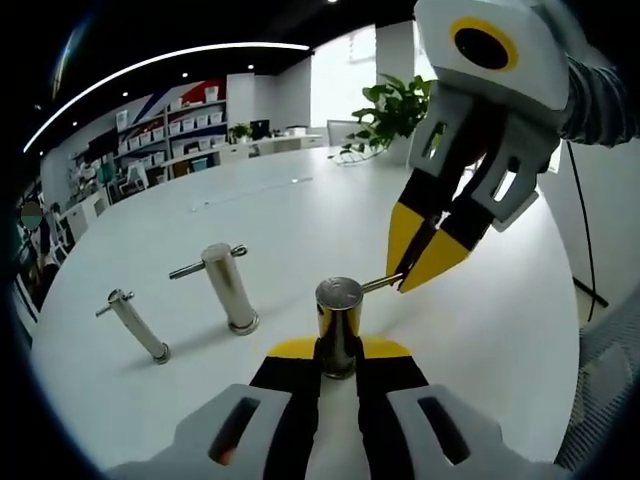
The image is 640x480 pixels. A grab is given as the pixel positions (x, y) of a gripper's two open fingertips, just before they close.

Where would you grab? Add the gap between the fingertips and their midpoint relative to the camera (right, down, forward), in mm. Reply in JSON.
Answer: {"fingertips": [[205, 275], [262, 310]], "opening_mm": 62, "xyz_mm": [-67, 29, 123]}

